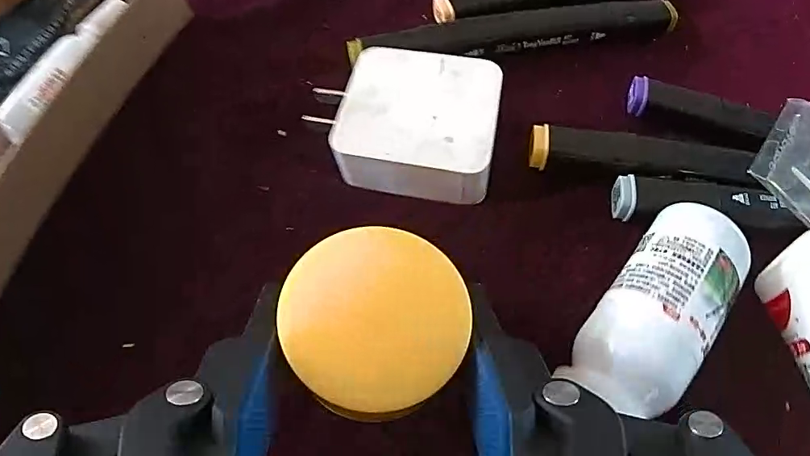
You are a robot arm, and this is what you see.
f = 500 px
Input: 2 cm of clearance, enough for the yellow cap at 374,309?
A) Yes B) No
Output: B
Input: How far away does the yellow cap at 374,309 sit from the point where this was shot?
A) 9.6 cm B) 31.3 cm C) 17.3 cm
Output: A
